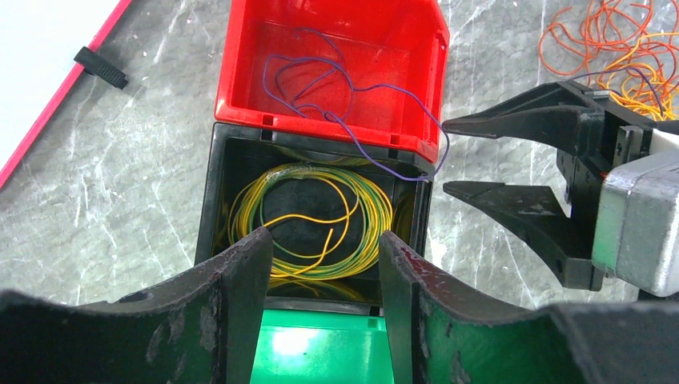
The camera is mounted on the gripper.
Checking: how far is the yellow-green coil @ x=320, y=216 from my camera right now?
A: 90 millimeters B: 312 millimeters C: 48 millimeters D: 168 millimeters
B
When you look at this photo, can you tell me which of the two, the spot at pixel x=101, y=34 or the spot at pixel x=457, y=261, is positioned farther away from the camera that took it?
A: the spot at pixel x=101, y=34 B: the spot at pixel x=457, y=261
B
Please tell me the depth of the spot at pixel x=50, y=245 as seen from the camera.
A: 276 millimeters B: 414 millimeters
A
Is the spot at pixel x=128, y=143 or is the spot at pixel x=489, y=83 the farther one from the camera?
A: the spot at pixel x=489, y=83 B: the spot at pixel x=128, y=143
A
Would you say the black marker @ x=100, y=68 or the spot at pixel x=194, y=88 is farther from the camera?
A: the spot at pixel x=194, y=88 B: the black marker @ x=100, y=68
A
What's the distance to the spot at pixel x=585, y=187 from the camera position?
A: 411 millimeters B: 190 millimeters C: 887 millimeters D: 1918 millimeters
B
